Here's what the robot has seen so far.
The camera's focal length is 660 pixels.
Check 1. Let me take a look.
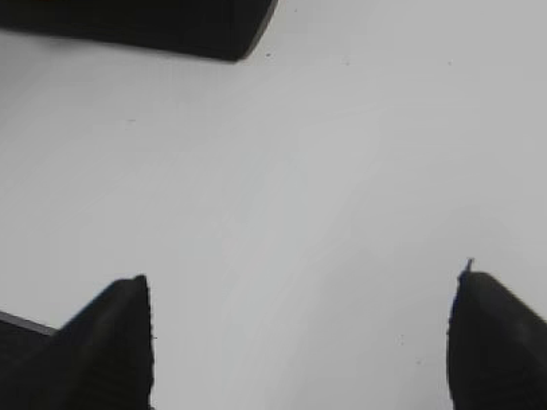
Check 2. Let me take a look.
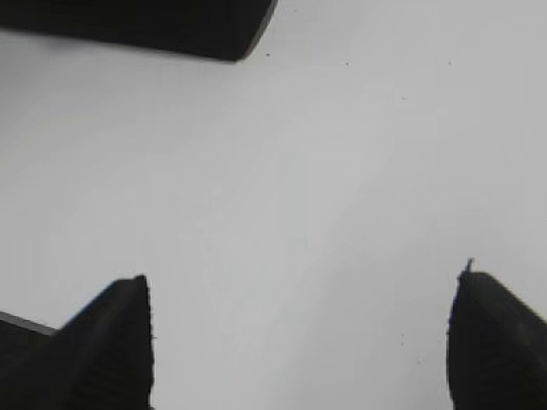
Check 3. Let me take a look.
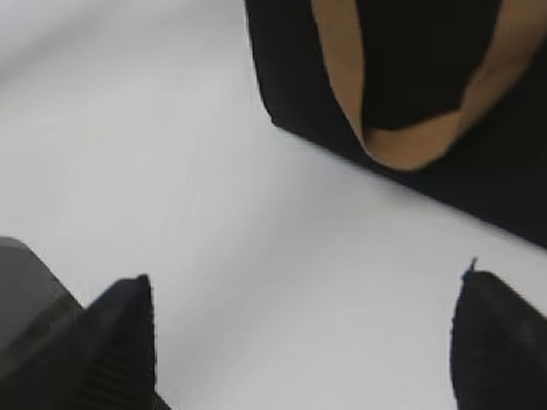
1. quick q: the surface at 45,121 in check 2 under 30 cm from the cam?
no
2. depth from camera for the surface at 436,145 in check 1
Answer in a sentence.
The surface at 436,145 in check 1 lies at roughly 39.5 cm from the camera.
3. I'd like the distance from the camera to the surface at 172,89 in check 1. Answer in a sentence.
Relative to the camera, the surface at 172,89 in check 1 sits at a depth of 43.1 cm.
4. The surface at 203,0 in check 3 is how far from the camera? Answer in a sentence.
The surface at 203,0 in check 3 is at a depth of 59.7 cm.
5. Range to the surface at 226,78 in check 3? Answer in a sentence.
From where the picture was taken, the surface at 226,78 in check 3 is about 53.1 cm away.
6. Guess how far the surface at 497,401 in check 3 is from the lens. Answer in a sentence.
From the lens, the surface at 497,401 in check 3 is about 9.8 cm away.
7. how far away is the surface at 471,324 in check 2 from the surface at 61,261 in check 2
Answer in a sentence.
The real-world distance between the surface at 61,261 in check 2 and the surface at 471,324 in check 2 is approximately 29.9 cm.
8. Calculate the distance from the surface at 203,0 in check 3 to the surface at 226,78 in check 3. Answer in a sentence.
The distance separating the surface at 203,0 in check 3 and the surface at 226,78 in check 3 is roughly 10.9 cm.
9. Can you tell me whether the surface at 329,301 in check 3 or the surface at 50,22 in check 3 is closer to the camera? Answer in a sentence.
Looking at the surface at 329,301 in check 3 and the surface at 50,22 in check 3, the camera sits closer to the surface at 329,301 in check 3.
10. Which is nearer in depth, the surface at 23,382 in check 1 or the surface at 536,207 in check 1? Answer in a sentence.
Between the surface at 23,382 in check 1 and the surface at 536,207 in check 1, the lens is nearest to the surface at 23,382 in check 1.
